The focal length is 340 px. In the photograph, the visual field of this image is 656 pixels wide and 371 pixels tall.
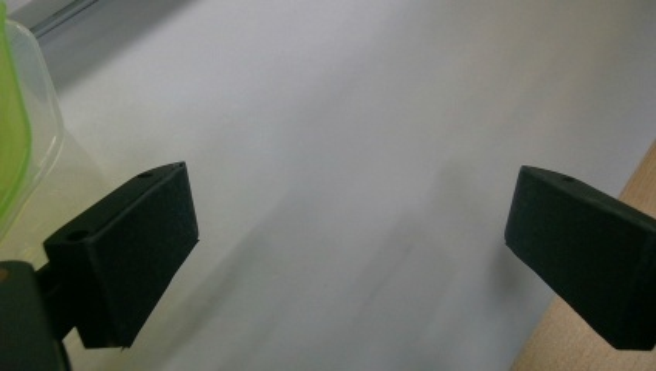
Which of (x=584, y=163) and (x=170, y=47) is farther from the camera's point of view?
(x=170, y=47)

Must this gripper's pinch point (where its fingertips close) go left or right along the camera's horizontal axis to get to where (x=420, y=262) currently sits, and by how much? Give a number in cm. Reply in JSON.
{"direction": "right", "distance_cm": 2.2}

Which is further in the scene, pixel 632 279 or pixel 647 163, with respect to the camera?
pixel 647 163

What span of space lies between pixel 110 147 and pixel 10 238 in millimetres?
47

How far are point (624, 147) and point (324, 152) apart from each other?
0.388 feet

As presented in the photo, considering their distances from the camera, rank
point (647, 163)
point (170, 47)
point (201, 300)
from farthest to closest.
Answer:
point (170, 47), point (647, 163), point (201, 300)

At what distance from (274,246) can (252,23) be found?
11.5 cm

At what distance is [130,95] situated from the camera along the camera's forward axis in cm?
15.3

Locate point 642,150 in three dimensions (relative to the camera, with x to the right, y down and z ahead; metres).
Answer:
(0.123, -0.014, 0.130)

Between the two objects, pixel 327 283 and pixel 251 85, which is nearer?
pixel 327 283

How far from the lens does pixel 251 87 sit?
15.1 cm

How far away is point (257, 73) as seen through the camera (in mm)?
155

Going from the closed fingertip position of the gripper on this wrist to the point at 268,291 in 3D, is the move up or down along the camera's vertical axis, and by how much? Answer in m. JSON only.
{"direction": "down", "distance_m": 0.034}

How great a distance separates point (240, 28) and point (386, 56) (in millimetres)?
74

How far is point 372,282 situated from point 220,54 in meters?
0.125

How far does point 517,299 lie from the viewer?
11.0cm

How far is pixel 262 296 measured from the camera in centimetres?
11.4

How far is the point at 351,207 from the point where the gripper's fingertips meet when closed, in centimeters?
1.6

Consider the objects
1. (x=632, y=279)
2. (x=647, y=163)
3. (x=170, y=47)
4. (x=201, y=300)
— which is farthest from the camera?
(x=170, y=47)

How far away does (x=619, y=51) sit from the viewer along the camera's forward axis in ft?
0.492

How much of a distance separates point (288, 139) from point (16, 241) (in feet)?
0.326

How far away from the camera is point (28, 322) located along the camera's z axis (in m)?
0.050

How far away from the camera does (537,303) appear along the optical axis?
109 mm

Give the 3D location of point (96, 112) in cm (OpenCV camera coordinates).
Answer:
(-10.4, -3.3, 15.0)

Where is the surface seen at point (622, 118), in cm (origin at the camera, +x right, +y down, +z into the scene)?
(12.1, -2.8, 13.6)

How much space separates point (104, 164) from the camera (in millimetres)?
138

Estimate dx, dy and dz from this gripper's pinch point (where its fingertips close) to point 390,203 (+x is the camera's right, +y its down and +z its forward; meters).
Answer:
(0.014, 0.005, 0.014)
